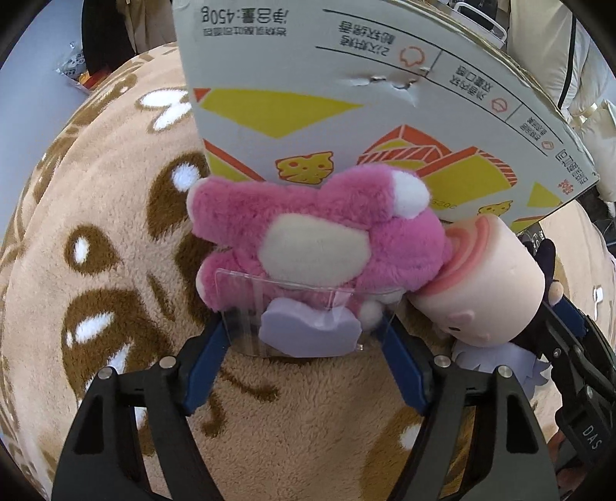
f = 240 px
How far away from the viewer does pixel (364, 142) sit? about 8.8 cm
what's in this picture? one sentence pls A wrist-view shot of a black gripper with blue-lined fingers around a pink plush toy lying on a beige patterned blanket, next to a printed box and a small figure.
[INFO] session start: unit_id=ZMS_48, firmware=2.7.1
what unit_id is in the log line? ZMS_48
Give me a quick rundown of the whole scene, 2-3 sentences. A gripper's two dark fingers reach in from the bottom toward a pink and white plush with a clear plastic piece and a lavender shape in front of it. To its right is a figure with a pale round head and pink swirled top, with another black gripper-like part marked DAS at the right edge. Behind them is a white box with yellow and red graphics and upside-down Chinese text, all on a tan blanket with brown and white patterns.
